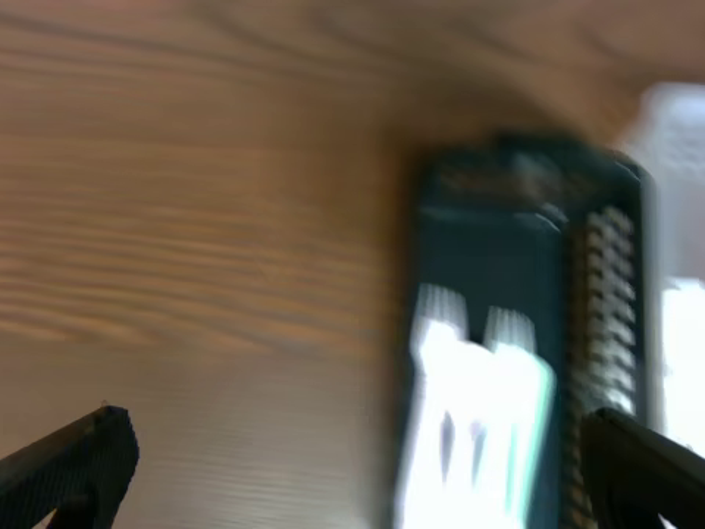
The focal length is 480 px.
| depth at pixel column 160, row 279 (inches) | 13.0 |
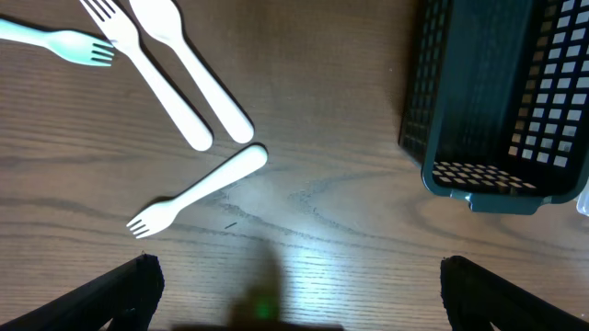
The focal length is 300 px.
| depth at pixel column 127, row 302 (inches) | 3.2 |
